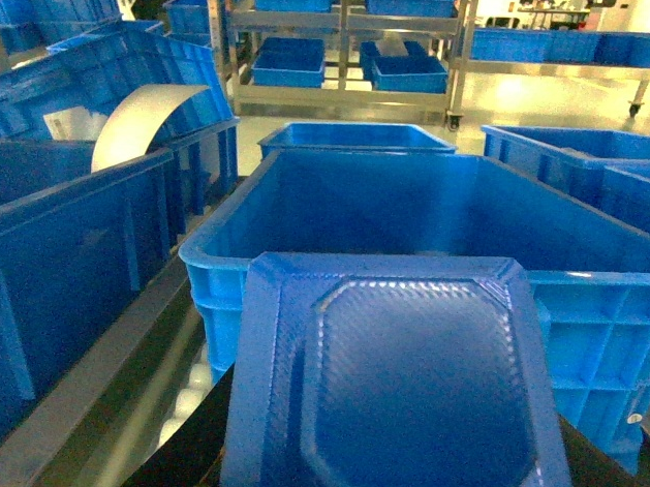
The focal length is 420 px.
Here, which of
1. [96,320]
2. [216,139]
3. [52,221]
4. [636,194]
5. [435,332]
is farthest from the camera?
[216,139]

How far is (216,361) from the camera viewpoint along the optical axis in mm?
268

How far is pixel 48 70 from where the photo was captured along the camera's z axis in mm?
619

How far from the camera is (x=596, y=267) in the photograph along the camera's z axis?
33.5 cm

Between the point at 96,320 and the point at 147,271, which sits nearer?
the point at 96,320

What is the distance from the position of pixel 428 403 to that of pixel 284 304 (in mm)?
26

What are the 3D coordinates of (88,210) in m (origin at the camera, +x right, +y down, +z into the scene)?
(-0.229, -0.032, 0.409)

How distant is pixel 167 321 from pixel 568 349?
1.320 ft

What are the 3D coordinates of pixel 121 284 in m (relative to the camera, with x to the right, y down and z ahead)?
(-0.236, 0.048, 0.488)

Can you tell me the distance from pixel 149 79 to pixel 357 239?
1.327 ft

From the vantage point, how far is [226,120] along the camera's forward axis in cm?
95.8

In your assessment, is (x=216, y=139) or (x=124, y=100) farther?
(x=216, y=139)

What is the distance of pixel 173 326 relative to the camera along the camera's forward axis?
49.5cm

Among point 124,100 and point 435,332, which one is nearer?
point 435,332

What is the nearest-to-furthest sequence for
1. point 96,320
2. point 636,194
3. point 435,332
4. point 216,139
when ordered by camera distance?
point 435,332
point 96,320
point 636,194
point 216,139

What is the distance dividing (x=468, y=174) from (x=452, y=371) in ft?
1.97

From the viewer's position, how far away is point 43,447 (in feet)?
1.00

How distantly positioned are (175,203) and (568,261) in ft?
1.80

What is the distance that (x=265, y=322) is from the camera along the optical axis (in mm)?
65

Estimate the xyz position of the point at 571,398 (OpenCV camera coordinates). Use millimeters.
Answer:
(160, 101, 262)

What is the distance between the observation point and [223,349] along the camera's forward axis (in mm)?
260

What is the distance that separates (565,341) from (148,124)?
0.53m

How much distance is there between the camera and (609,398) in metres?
0.26
